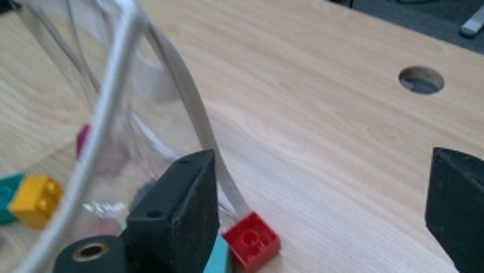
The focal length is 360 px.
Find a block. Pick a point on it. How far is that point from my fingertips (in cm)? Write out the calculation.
Where the fingertips would meet: pixel (320, 168), depth ≈ 11.2 cm
Block: pixel (251, 239), depth ≈ 26.6 cm
Forward = object depth - fingertip depth = 26.6 - 11.2 = 15.4 cm
Right of the fingertips ≈ -3.8 cm
Down from the fingertips ≈ 6.1 cm
Straight-line distance = √(forward² + right² + down²) = √(15.4² + (-3.8)² + 6.1²) = 17.0 cm
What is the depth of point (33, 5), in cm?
23.7
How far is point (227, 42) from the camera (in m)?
0.456
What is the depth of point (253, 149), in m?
0.341
